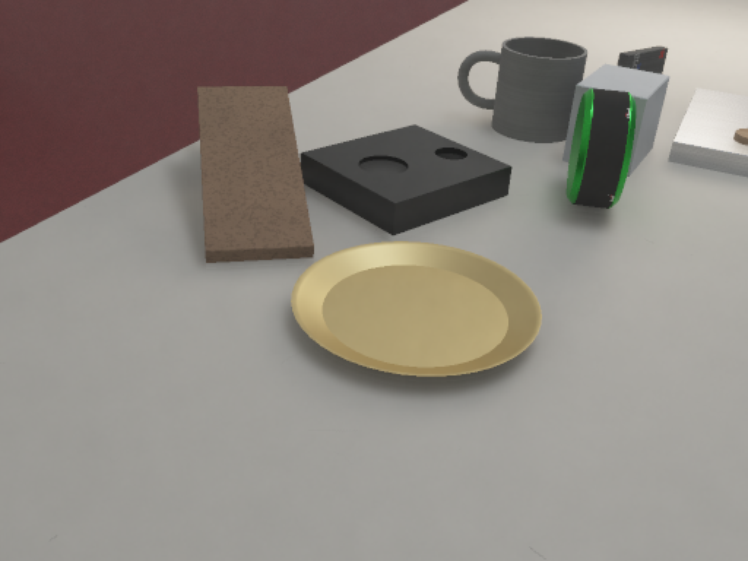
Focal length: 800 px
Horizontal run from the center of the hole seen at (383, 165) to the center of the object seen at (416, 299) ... 16.4 centimetres
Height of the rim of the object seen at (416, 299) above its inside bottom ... 0.8 centimetres
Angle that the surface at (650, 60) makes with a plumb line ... 1 deg
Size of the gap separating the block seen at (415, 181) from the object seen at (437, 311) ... 2.7 centimetres
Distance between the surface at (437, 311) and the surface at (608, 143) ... 18.8 centimetres
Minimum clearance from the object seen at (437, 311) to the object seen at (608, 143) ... 10.9 centimetres
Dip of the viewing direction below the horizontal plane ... 31 deg
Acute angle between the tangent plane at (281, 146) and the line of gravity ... 72 deg
